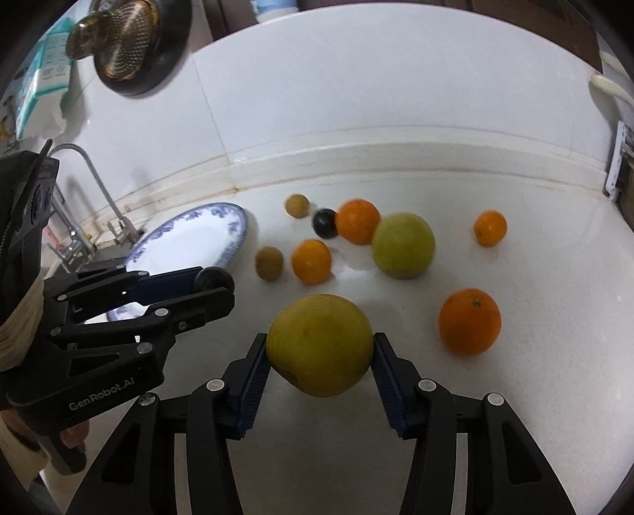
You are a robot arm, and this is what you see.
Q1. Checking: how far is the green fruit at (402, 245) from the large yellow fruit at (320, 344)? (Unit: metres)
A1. Estimated: 0.10 metres.

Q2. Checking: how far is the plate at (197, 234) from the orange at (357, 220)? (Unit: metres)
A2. Estimated: 0.21 metres.

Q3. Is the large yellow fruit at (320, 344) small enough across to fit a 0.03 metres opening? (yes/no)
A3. No

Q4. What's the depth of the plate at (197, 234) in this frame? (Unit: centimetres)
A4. The depth is 29 centimetres.

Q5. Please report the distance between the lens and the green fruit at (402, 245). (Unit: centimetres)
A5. Around 16 centimetres.

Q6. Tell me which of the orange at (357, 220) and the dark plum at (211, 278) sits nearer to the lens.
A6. Should be the dark plum.

